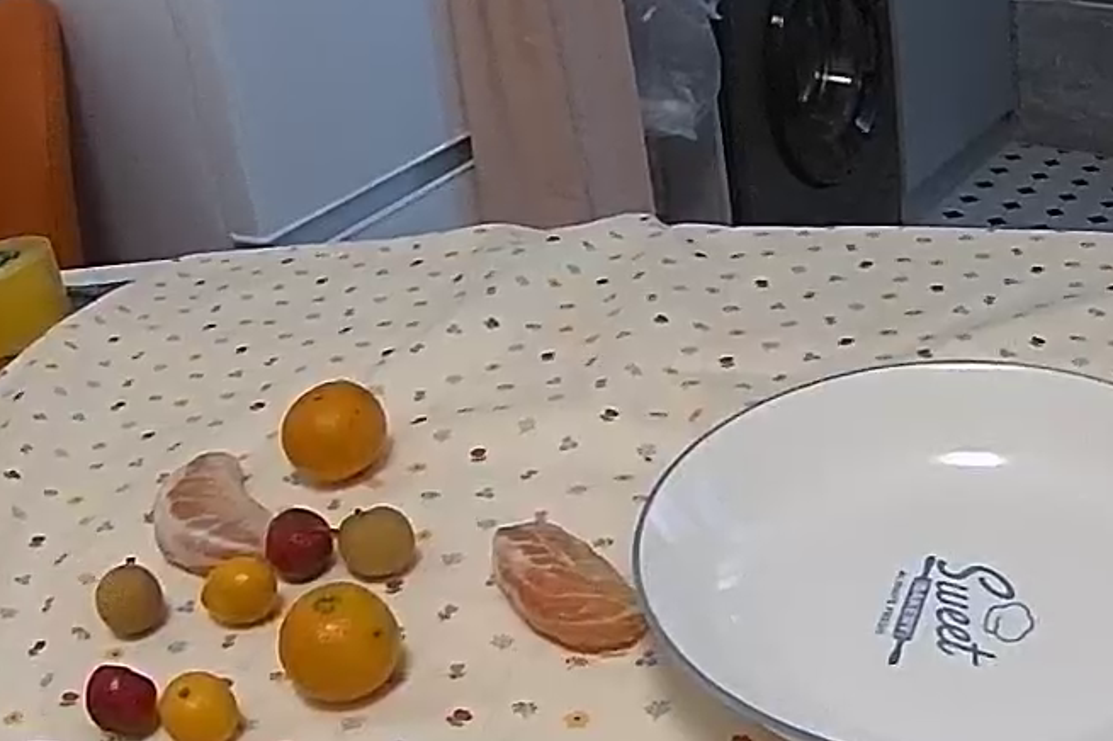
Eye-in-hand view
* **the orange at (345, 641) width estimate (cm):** 3.9
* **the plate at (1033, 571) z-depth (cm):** 39.2
